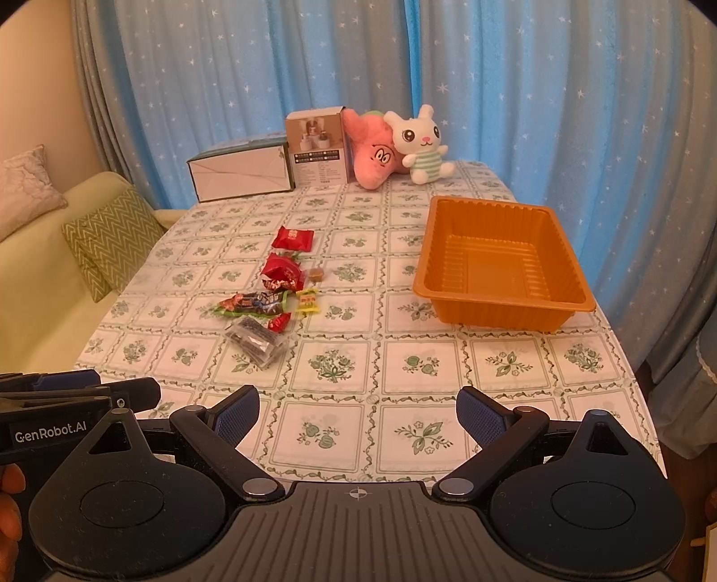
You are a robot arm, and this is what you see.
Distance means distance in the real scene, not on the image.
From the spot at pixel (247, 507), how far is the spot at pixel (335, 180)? ~805 mm
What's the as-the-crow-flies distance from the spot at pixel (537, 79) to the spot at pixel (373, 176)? ~581 mm
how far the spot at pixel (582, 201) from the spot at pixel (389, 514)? ~1090 mm
